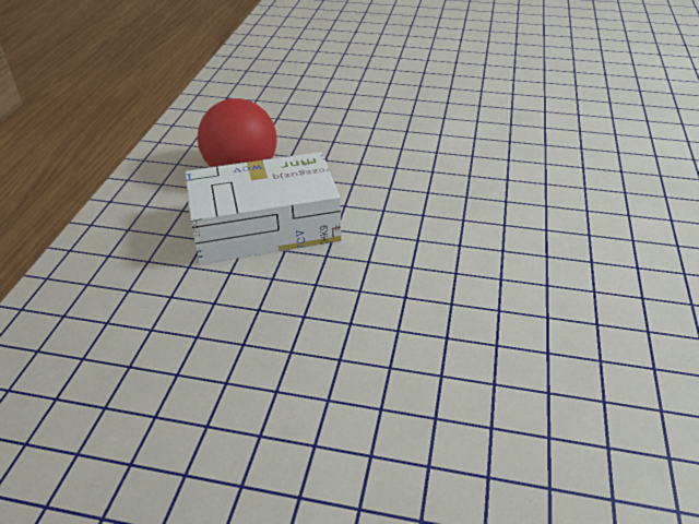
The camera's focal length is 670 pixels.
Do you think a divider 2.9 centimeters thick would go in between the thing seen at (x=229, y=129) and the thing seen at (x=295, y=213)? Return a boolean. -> False
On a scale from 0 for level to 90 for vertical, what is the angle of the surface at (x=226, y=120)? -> About 34°.
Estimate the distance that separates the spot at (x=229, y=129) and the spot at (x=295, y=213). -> About 10.1 centimeters.
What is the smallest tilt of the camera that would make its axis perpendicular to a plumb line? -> About 41°.
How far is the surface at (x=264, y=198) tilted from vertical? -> About 90°.
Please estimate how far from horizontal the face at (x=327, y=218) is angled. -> About 90°.
